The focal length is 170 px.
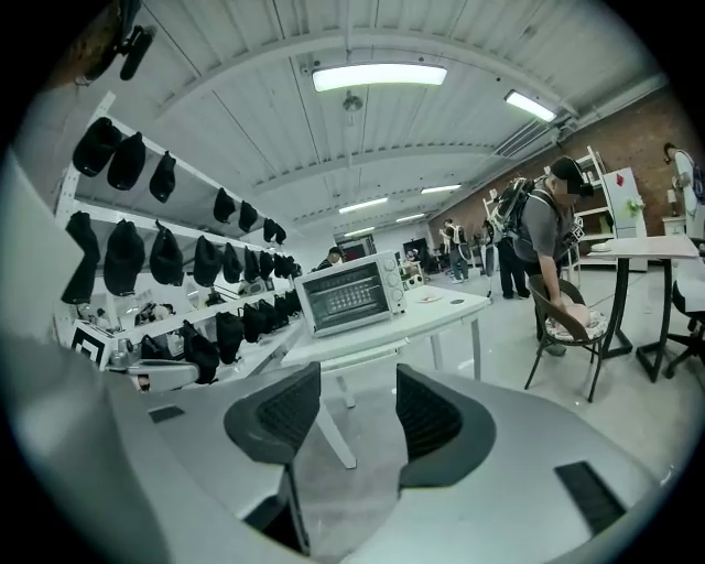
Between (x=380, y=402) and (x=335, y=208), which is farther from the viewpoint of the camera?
(x=335, y=208)

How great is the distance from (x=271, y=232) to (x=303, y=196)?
223.1 cm

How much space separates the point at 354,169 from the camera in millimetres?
2790

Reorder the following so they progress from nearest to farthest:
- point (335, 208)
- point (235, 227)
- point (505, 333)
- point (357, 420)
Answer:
point (357, 420)
point (505, 333)
point (235, 227)
point (335, 208)

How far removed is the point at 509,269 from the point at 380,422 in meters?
2.534

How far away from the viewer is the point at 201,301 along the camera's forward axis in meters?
2.761

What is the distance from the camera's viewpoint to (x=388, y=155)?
2.438m

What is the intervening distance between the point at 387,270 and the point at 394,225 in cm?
488.9

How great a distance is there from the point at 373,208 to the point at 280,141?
3293mm

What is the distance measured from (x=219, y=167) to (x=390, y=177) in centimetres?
333.9

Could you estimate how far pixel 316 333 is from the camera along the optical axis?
26.26 inches

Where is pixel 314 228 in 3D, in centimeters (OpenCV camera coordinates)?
(-118.7, -158.6, 464.4)

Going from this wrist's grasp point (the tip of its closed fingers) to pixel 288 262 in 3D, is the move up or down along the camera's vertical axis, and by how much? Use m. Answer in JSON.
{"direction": "up", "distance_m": 0.278}

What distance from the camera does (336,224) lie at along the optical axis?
4.686m

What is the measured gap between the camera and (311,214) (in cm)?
436.1

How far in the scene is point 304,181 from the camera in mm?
2561

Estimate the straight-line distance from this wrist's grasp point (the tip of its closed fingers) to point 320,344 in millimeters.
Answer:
545

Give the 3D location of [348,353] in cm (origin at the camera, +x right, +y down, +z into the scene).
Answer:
(-2.1, 22.6, 51.2)

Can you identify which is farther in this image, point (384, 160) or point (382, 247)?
point (382, 247)

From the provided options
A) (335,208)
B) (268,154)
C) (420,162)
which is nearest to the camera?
(268,154)

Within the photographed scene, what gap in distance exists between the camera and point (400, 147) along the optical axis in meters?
2.410

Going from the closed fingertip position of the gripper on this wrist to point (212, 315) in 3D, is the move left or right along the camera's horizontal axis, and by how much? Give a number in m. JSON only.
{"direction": "left", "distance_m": 0.710}

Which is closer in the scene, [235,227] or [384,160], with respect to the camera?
[235,227]

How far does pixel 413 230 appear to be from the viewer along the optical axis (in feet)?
16.652

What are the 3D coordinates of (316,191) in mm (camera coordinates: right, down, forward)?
(-826, -1971, 3258)

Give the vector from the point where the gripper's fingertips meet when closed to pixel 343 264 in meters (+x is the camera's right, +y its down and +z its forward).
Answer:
(-0.041, -0.124, 0.542)

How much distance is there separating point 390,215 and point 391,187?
0.900m
